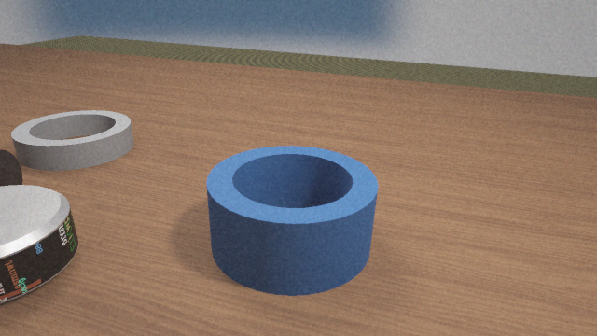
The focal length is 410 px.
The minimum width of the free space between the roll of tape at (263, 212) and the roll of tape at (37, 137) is 0.159 metres.
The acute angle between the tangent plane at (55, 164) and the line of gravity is 0°.
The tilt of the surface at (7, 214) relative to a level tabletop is 0°.
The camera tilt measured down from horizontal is 25°.
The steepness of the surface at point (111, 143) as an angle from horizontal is 90°.
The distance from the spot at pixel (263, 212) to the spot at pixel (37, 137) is 0.309 metres.
